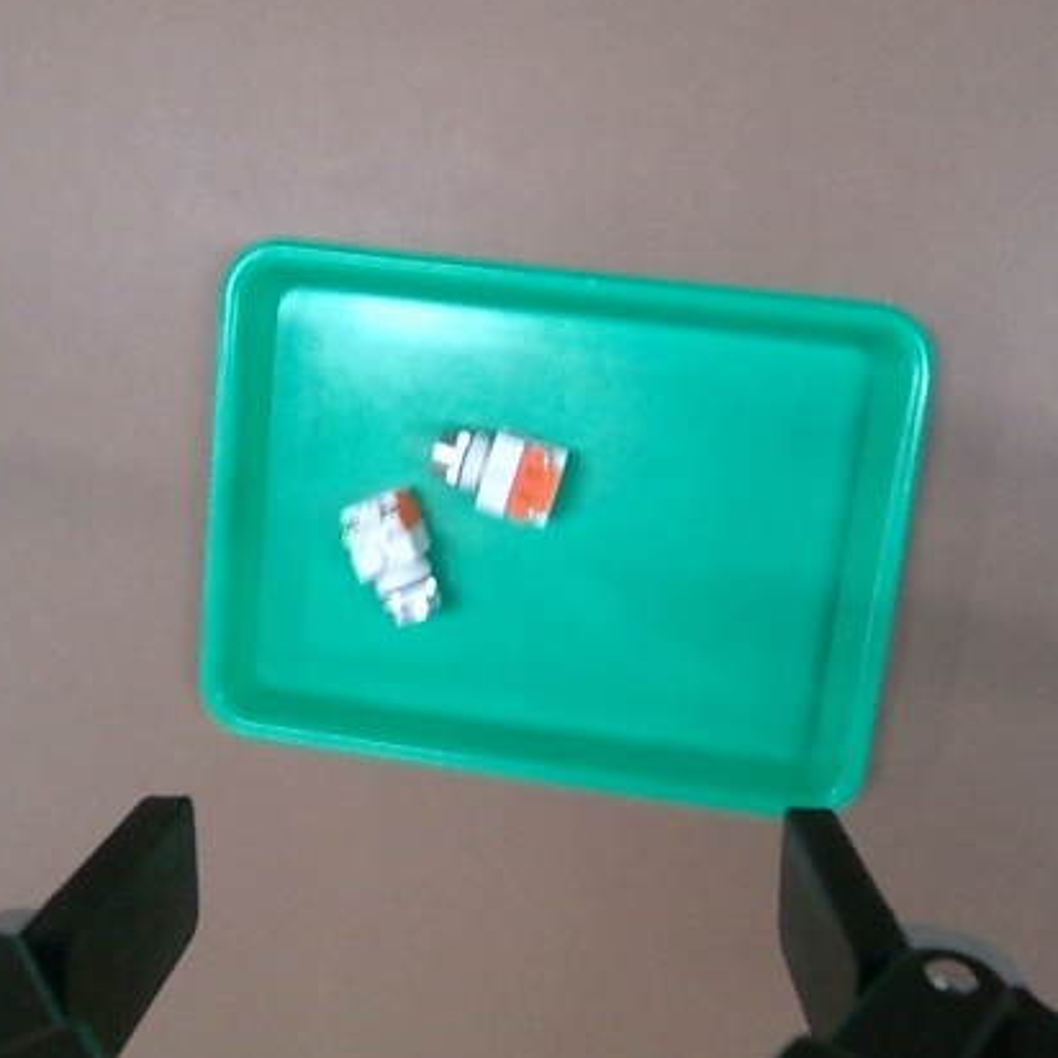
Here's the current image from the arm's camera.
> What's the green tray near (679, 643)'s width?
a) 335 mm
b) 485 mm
a)
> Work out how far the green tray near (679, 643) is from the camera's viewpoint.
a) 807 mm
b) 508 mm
b)
